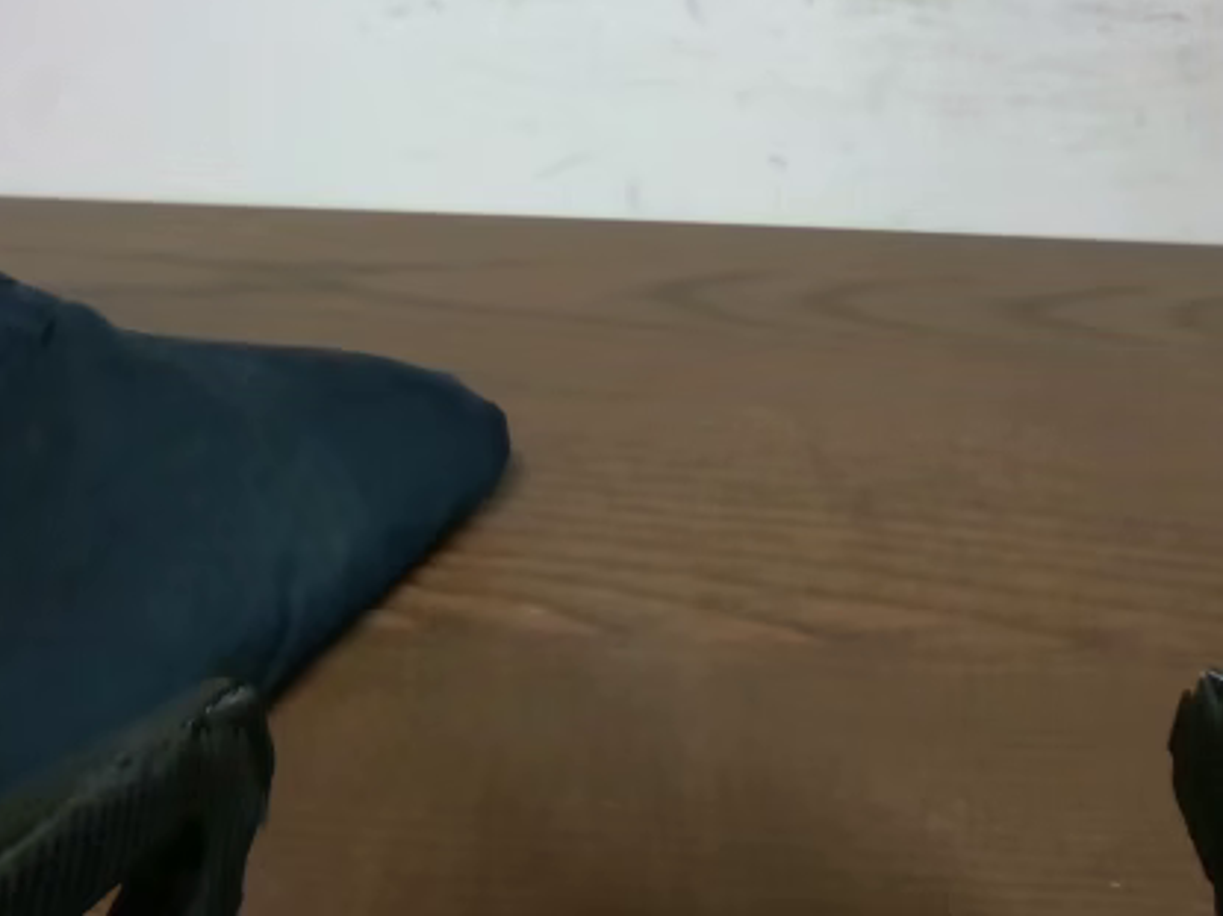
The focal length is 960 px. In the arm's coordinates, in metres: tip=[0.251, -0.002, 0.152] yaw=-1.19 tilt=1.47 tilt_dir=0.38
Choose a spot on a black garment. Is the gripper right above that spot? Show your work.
Black garment: pixel (101, 508)
Where the gripper would land: below the picture
Error right in the picture ≈ -0.192 m
Error up in the picture ≈ 0.173 m
Picture right, in the arm's axes = (cos(yaw), sin(yaw)) = (cos(-1.19), sin(-1.19)) = (0.372, -0.928)
Picture up, in the arm's axes = (-sin(yaw), cos(yaw)) = (0.928, 0.372)
Move = error right · picture right + error up · picture up = -0.192 · (0.372, -0.928) + 0.173 · (0.928, 0.372) = (0.089, 0.243) m
Target = tip + move = (0.251, -0.002) + (0.089, 0.243) = (0.340, 0.241) m
Distance to move = √(0.089² + 0.243²) = 0.259 m
Lined up (within 0.02 m)? 0.259 ≥ 0.02, so no
